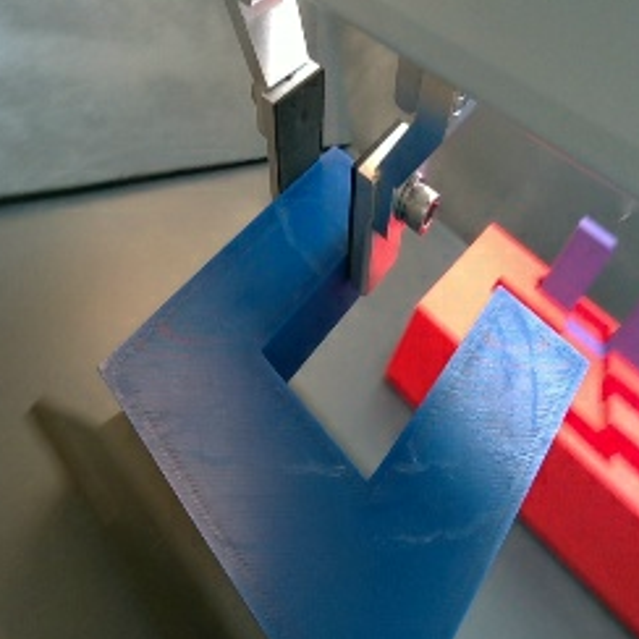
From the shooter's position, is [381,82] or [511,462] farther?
[381,82]

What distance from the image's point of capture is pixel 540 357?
168 mm

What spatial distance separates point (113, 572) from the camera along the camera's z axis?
6.27 inches

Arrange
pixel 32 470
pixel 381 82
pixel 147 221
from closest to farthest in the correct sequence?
1. pixel 32 470
2. pixel 147 221
3. pixel 381 82

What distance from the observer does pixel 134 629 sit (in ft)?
0.495

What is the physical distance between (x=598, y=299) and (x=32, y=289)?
0.545m

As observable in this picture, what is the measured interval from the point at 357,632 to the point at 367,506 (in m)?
0.029

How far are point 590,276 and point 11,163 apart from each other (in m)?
0.448

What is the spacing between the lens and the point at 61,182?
0.902 ft

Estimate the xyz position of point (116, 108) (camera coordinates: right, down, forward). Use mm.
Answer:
(-158, -124, 312)

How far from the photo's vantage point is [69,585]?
0.151 m

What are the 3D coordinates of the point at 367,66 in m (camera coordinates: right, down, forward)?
(0.067, -0.264, 0.567)

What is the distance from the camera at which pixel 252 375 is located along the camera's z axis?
159mm

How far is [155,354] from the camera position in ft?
0.526

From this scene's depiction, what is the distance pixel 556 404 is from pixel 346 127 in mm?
485

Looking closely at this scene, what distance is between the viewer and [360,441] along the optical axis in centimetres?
25.6

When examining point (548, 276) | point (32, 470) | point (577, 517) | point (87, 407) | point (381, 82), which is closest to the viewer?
point (32, 470)

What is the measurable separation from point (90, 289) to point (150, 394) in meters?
0.120

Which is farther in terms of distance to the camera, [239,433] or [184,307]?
[184,307]

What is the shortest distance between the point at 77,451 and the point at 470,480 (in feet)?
0.463

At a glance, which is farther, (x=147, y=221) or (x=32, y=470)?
(x=147, y=221)

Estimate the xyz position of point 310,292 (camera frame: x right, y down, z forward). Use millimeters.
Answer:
(-4, -9, 178)

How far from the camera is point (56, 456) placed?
14.2 centimetres
